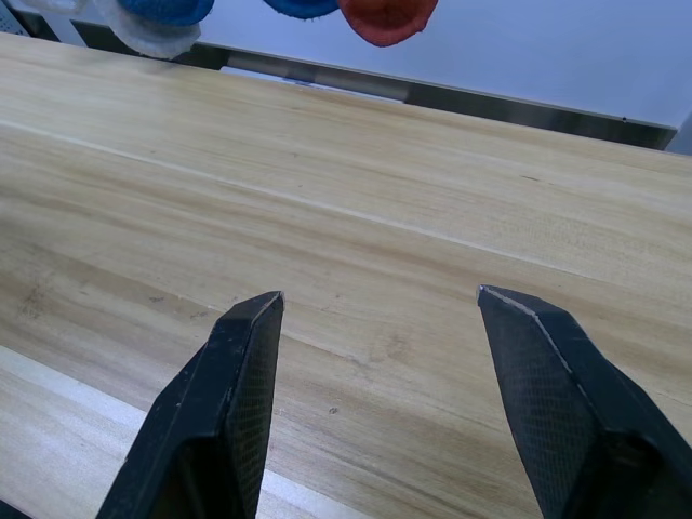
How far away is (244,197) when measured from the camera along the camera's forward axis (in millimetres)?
278

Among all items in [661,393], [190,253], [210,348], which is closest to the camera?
[210,348]

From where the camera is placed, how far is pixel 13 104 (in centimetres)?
35.5

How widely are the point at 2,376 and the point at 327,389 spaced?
150mm

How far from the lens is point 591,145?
0.928 feet

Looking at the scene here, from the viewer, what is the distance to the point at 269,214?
26.7cm

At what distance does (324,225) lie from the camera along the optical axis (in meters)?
0.26

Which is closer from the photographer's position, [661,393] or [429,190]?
[661,393]

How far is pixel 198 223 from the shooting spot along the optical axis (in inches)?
10.50

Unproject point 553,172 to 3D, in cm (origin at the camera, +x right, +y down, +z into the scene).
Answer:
(13.3, -5.5, 27.0)

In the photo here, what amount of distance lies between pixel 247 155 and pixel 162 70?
5.84 inches

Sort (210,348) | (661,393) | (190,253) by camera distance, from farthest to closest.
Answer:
(190,253) > (661,393) > (210,348)

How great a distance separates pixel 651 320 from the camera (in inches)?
7.91

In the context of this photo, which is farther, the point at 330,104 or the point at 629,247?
the point at 330,104

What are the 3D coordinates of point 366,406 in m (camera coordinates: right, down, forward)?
(0.008, 0.065, 0.185)

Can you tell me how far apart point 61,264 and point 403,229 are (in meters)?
0.20

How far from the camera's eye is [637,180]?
0.26m

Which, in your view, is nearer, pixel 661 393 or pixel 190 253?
pixel 661 393

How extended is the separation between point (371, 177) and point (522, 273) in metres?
0.11

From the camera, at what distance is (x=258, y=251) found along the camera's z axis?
250mm

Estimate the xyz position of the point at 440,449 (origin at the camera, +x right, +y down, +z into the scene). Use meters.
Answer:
(0.038, 0.077, 0.170)

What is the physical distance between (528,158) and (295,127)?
166 millimetres

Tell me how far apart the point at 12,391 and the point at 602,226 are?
1.025 feet
